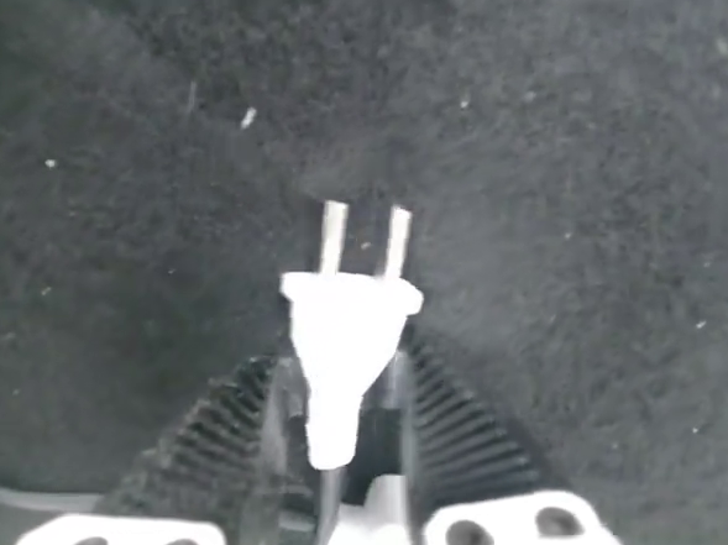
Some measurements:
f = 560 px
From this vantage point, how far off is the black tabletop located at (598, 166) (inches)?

About 4.0 inches

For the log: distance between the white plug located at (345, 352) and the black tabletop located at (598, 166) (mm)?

About 58 millimetres

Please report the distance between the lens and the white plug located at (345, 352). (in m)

About 0.110 metres

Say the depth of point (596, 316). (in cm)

About 11.4 centimetres

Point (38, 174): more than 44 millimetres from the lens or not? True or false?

True

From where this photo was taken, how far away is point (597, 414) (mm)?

About 124 millimetres

